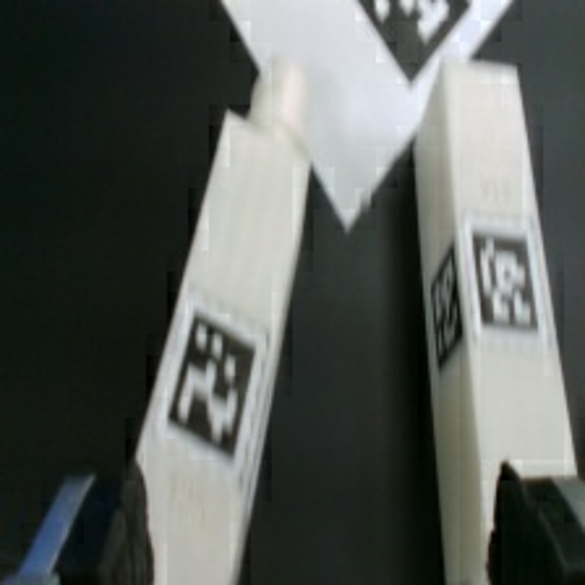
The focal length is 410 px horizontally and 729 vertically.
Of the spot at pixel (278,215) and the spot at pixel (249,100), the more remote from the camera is the spot at pixel (249,100).
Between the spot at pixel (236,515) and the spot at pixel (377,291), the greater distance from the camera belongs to the spot at pixel (377,291).
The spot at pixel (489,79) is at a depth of 6.1 inches.
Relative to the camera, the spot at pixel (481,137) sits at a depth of 5.9 inches.
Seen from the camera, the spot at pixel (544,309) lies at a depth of 5.3 inches.
